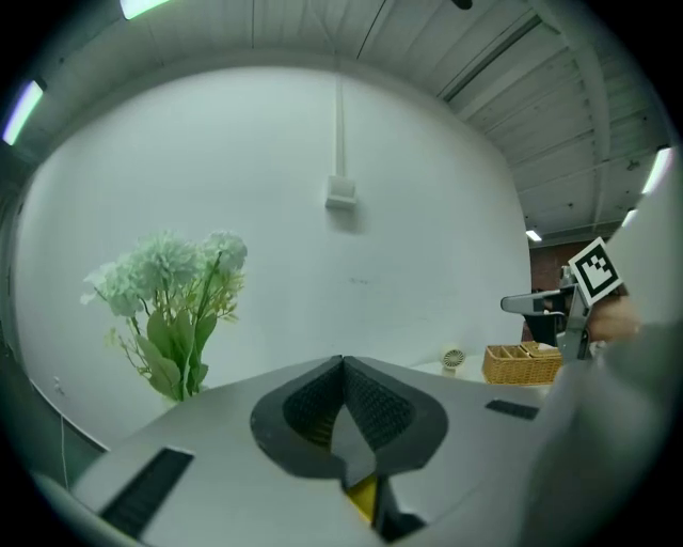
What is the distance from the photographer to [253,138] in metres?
0.408

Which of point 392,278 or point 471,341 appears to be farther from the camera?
point 471,341

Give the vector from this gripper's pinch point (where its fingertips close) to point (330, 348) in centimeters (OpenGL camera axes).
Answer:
(-3.9, -16.0, -34.0)

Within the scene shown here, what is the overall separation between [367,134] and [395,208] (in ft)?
1.167

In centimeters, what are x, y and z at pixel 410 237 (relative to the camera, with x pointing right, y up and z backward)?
(25.6, 14.2, -55.8)

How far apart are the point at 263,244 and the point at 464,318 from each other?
87.6 centimetres

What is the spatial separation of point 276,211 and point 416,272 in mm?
511

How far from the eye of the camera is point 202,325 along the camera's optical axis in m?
0.117

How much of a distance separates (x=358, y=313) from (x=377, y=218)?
321 mm

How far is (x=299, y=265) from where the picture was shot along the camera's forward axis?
1.446 ft

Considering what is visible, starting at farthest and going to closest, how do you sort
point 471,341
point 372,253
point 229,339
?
point 471,341, point 372,253, point 229,339

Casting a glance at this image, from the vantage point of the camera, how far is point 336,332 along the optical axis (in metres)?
0.459

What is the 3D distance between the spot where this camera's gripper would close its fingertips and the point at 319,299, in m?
0.349

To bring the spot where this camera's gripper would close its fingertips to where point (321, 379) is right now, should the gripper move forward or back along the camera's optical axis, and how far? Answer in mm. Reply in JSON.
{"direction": "back", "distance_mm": 27}

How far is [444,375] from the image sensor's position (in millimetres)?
369

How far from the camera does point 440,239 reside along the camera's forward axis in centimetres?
60.6

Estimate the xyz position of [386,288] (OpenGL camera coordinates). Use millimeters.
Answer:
(151, -42, -517)

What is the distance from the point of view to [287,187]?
17.31 inches

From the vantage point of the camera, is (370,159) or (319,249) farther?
(370,159)

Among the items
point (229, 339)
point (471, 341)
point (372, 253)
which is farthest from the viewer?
point (471, 341)

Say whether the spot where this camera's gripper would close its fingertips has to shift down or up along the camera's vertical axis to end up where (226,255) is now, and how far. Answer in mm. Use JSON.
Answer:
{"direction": "up", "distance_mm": 72}

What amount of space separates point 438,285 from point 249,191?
2.433 ft

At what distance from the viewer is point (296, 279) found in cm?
43.6

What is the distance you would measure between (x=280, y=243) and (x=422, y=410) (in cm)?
45.4

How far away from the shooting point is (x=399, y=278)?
1.751 ft

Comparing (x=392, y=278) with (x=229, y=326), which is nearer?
(x=229, y=326)

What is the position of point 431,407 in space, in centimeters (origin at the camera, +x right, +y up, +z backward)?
(3.7, -5.4, -5.0)
